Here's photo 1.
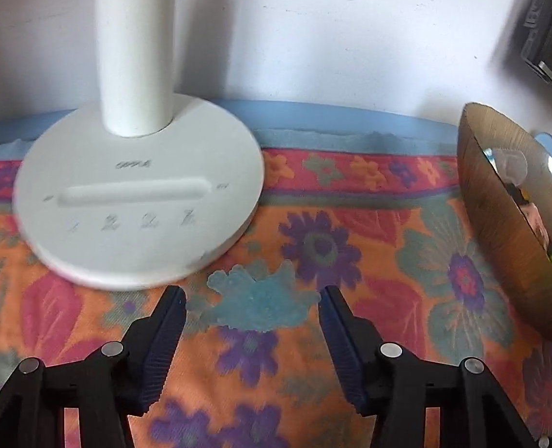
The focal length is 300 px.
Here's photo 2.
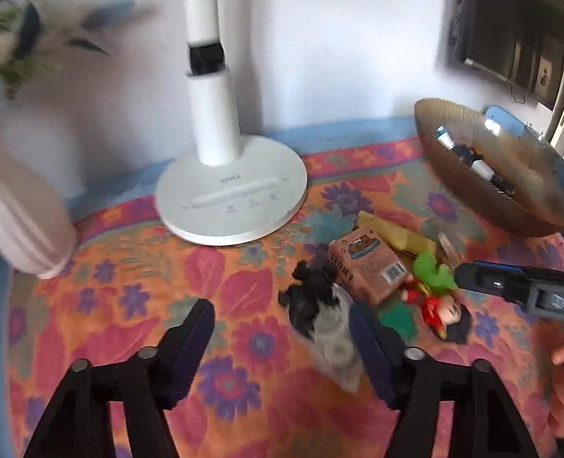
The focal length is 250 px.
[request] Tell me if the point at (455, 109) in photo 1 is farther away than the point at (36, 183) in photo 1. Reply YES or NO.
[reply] YES
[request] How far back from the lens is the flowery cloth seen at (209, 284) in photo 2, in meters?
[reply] 0.186 m
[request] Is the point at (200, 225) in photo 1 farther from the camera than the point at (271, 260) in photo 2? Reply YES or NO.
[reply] NO
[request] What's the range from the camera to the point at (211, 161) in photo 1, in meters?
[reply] 0.170 m
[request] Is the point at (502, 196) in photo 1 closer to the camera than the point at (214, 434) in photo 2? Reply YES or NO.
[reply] NO
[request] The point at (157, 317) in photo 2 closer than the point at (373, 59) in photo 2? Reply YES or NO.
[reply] YES
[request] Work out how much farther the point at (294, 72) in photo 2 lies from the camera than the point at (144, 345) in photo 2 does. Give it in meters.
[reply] 0.148 m
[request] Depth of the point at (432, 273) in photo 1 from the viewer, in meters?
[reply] 0.177 m
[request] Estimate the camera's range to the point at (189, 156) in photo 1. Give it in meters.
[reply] 0.169 m
